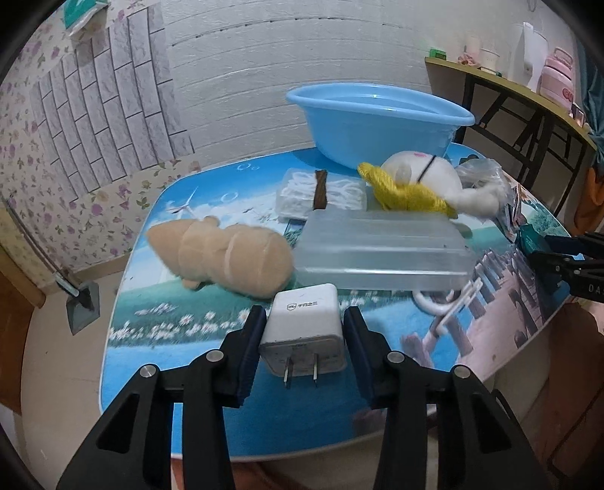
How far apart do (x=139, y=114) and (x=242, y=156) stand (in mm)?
407

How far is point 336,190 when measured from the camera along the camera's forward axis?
19.9cm

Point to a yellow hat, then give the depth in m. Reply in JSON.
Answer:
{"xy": [411, 197], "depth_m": 0.148}

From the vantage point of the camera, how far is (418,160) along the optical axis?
0.154m

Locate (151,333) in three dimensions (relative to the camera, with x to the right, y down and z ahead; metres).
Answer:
(-0.116, 0.062, 0.142)

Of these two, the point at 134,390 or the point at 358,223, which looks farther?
the point at 358,223

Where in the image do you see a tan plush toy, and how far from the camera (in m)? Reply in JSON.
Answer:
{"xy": [223, 256], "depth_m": 0.135}

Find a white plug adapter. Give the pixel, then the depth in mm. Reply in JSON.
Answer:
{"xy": [304, 328], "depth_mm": 95}

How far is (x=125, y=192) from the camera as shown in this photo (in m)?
0.677

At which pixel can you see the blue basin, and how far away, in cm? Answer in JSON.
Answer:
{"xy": [378, 117], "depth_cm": 18.1}

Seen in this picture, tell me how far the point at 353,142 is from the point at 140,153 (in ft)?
2.474

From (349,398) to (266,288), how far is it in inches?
3.17

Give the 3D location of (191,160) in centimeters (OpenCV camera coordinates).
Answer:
(-38.8, -31.6, 68.9)

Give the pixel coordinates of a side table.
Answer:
(529,98)

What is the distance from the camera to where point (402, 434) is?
40 millimetres

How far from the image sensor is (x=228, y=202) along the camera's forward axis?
249 mm

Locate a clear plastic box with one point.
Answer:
(381, 249)

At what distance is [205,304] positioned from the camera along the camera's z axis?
15.8 cm

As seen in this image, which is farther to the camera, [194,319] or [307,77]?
[307,77]

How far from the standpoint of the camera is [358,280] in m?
0.135

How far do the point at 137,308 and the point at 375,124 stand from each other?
27.4cm

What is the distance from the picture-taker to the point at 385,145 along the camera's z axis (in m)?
0.211

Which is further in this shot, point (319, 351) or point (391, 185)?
point (391, 185)
